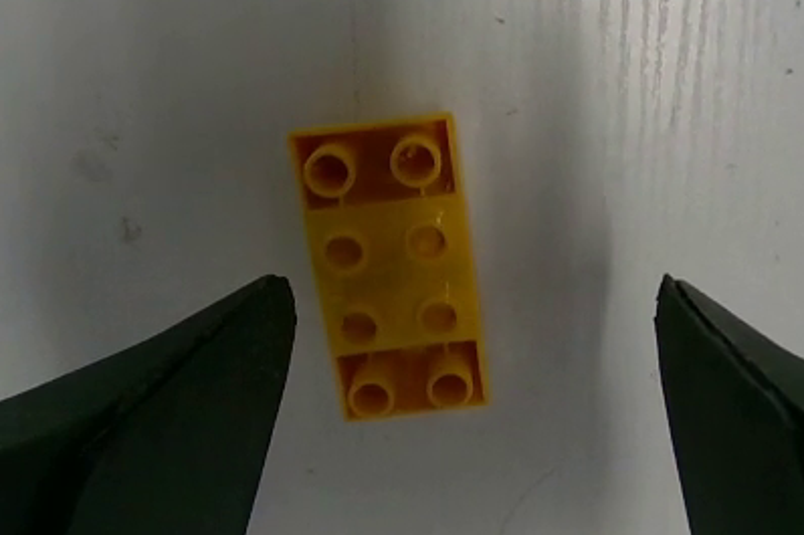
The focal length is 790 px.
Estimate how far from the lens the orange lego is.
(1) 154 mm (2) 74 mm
(1) 154 mm
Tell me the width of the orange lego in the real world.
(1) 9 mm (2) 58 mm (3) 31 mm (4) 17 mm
(3) 31 mm
